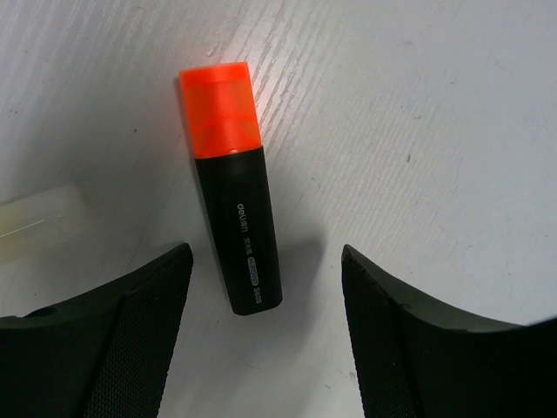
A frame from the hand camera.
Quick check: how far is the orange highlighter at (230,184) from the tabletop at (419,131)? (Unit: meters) 0.096
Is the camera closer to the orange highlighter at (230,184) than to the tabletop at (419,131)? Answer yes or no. Yes
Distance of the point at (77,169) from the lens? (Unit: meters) 0.131
